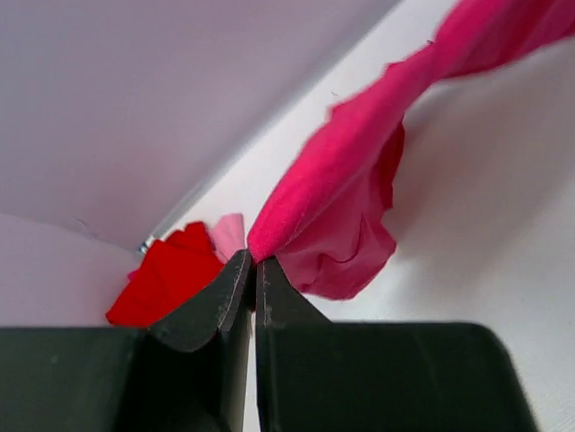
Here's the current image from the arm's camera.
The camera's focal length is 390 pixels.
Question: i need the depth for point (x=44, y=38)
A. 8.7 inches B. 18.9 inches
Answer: B

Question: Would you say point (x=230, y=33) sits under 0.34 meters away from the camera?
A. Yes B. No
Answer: B

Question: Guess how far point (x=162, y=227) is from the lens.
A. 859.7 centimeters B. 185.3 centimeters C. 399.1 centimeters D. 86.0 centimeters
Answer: D

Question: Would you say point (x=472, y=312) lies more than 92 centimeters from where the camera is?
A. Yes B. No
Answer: B

